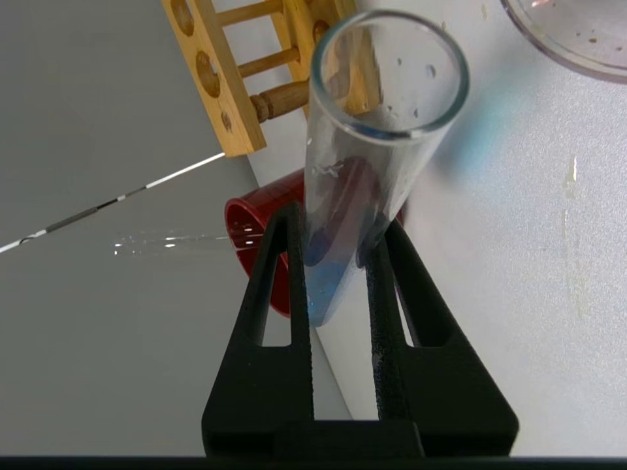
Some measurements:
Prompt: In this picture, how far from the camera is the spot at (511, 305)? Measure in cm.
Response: 23.5 centimetres.

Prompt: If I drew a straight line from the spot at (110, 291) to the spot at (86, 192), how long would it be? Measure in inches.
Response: 3.7 inches.

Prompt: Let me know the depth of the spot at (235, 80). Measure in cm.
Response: 19.2 centimetres.

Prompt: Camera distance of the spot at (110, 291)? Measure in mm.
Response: 387 millimetres.

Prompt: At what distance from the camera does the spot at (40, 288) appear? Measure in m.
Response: 0.357 metres.

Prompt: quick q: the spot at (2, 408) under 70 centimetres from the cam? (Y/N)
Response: Y.

